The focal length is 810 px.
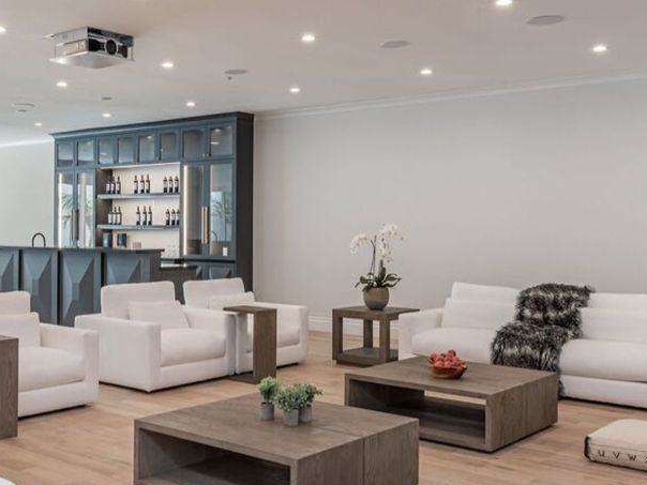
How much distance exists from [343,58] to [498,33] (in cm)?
137

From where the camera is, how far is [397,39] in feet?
21.7

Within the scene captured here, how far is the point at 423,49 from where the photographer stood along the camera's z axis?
703cm

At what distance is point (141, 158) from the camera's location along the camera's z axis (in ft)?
36.9

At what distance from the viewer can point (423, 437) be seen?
5.07m

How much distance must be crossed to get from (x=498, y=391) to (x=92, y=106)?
21.7ft

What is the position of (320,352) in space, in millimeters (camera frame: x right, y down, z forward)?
(-39, 1156, 8532)

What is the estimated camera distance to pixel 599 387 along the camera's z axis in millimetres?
6424

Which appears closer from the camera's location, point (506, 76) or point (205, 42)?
point (205, 42)

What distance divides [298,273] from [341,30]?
455cm

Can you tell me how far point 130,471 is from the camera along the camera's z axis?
13.7 ft

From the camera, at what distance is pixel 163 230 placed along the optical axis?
36.7 ft

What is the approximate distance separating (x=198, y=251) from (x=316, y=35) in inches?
194

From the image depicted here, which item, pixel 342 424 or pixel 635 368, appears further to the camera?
pixel 635 368

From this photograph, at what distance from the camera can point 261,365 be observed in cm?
676

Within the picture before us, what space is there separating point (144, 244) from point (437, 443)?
748cm

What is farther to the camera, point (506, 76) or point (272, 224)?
point (272, 224)

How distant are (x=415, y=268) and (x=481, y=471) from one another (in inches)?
200

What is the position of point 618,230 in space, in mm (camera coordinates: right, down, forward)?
(2799, -99, 8347)

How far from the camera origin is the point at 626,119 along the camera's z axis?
8.32 m

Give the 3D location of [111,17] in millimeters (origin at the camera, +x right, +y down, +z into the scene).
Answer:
(-1504, -1600, 5703)

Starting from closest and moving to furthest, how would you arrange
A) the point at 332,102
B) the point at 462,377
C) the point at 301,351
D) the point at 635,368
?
the point at 462,377
the point at 635,368
the point at 301,351
the point at 332,102

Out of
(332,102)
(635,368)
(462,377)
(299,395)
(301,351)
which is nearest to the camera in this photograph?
(299,395)
